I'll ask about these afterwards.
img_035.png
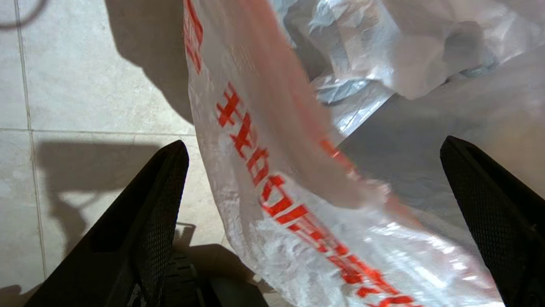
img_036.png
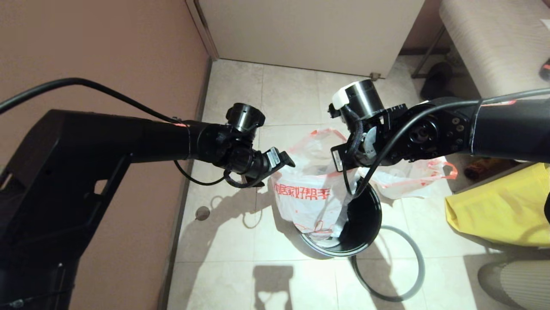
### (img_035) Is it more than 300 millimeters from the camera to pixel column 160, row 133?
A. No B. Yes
B

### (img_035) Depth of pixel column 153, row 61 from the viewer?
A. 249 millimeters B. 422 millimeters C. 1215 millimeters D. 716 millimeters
B

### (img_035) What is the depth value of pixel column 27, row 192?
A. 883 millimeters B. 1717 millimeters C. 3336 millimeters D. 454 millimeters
D

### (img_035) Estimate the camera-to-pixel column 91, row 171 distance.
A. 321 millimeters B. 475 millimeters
B

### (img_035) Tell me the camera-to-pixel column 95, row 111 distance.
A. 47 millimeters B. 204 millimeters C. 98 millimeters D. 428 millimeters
D

